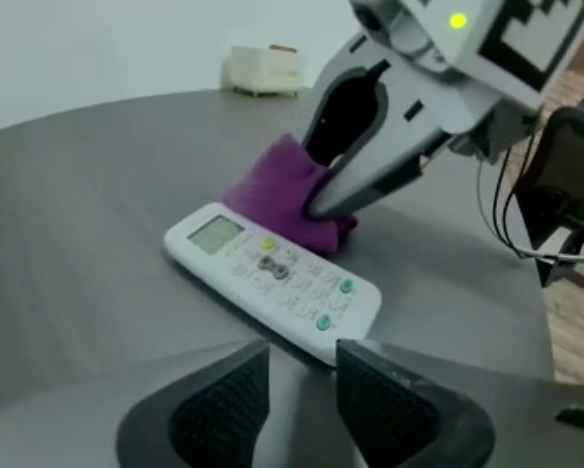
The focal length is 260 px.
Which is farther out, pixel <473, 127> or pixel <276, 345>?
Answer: It would be pixel <276, 345>.
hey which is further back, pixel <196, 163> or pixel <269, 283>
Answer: Pixel <196, 163> is further away.
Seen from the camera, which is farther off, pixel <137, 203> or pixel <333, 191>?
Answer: The more distant is pixel <137, 203>.
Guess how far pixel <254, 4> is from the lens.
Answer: 0.624 m, roughly.
